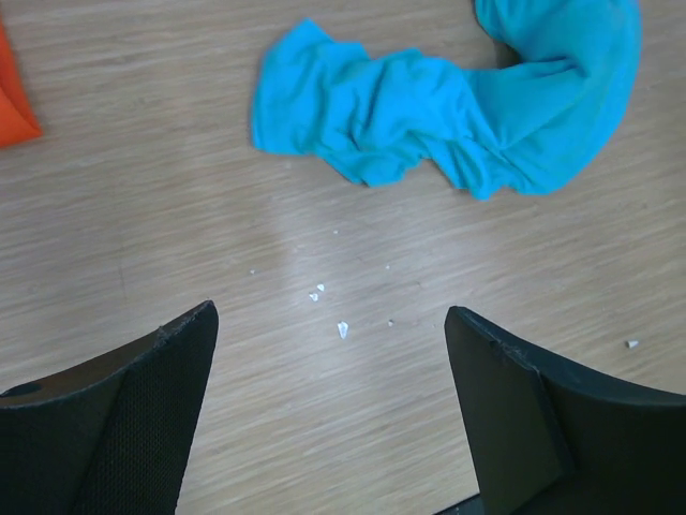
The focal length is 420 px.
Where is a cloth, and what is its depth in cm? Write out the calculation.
Position in the image: (522, 126)
Edge pixels: (254, 99), (628, 99)
Apparent size = 628 − 254 = 374 px
True size ≈ 34.3 cm
Distance = focal length × true size / apparent size = 420 × 34.3 / 374 = 38.5 cm
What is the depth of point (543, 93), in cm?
34.9
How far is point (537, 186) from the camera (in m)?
0.406
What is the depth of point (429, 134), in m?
0.363
